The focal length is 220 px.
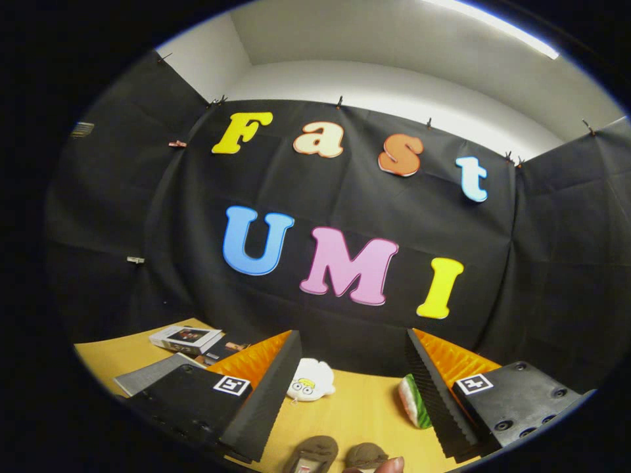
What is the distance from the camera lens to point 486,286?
751 millimetres

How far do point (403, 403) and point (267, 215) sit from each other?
945mm

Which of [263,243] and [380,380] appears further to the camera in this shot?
[263,243]

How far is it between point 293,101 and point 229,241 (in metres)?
0.932

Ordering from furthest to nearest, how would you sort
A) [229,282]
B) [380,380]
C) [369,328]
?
[229,282]
[369,328]
[380,380]

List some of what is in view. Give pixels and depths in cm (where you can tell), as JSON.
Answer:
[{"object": "small white plush toy", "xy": [311, 381], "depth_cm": 47.9}, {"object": "grey sheet", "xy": [151, 374]}, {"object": "square black-and-white marker", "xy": [232, 385]}, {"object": "wooden tabletop", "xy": [357, 414]}]

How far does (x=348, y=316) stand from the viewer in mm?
824

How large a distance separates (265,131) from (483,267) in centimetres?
132.7

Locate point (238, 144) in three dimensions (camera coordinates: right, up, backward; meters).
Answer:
(-0.428, 0.545, -0.992)

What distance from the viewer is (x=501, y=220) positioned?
2.543 ft

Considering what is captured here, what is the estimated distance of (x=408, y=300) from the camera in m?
0.798

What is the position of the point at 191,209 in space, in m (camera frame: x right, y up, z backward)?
(-0.626, 0.157, -0.943)

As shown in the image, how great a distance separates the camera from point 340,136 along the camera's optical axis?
0.930 m

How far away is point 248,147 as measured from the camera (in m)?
0.976

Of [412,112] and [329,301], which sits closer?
[329,301]

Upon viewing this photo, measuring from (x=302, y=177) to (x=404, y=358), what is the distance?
1.045 m

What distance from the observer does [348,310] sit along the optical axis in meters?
0.827

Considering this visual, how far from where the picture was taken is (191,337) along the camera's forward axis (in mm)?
569
